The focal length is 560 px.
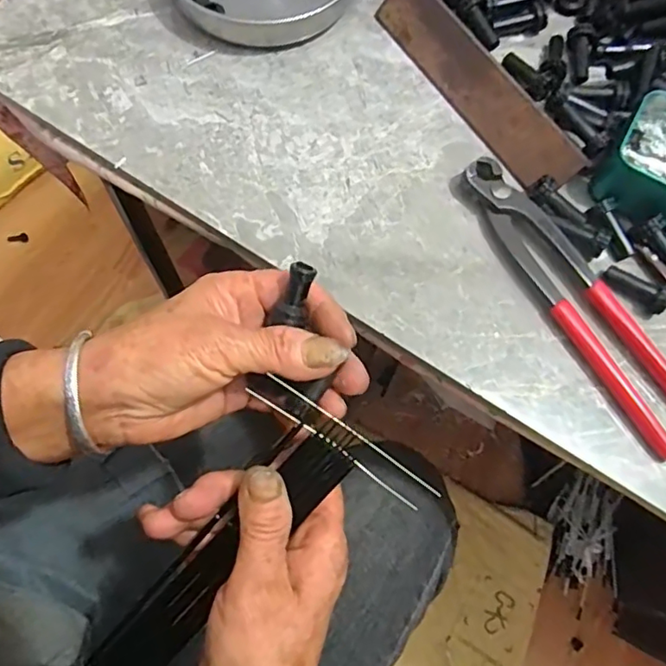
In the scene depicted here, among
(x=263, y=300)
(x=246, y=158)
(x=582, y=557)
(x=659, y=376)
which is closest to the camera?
(x=263, y=300)

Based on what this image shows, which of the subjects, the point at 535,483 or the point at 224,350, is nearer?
the point at 224,350

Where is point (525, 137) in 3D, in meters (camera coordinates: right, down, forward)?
(0.119, -0.121, 0.355)

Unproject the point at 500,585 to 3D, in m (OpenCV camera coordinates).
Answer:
(0.299, 0.453, 1.026)

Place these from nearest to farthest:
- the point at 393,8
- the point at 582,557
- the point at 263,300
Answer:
the point at 263,300
the point at 393,8
the point at 582,557

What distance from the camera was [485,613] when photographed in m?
1.01

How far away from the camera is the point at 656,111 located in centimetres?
36.1

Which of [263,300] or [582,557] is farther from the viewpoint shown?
[582,557]

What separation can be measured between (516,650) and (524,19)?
99.3cm

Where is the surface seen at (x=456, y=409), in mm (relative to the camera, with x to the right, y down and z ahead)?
(242, 152, 1126)

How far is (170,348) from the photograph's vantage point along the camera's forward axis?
0.25 meters

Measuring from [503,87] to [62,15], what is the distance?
0.31m

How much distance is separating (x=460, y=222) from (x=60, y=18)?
0.32m

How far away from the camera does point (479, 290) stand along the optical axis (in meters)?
0.34

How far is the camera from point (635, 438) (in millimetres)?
319

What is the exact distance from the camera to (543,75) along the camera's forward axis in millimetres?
385

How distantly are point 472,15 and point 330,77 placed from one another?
0.367ft

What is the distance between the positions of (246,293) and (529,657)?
1044mm

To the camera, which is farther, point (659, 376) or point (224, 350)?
point (659, 376)

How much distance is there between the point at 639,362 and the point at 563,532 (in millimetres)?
809

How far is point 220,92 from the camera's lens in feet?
1.24

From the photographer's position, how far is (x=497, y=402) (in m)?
0.32

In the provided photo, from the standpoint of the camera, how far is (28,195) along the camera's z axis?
1221mm
